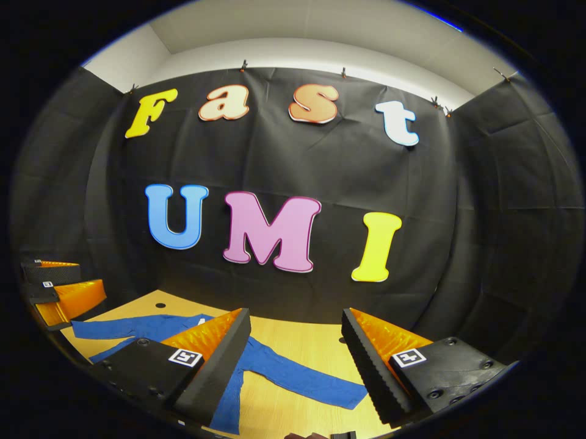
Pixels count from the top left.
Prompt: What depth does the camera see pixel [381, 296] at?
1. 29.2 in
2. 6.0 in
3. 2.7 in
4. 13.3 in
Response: 1

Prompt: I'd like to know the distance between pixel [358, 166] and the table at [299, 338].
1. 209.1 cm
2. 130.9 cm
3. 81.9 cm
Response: 3

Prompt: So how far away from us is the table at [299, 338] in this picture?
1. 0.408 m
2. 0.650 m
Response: 2

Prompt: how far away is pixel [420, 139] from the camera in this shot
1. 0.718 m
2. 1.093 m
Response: 1

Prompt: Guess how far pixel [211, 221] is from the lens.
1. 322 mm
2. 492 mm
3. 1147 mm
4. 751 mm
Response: 4

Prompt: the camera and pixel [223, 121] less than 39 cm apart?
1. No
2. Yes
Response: 1

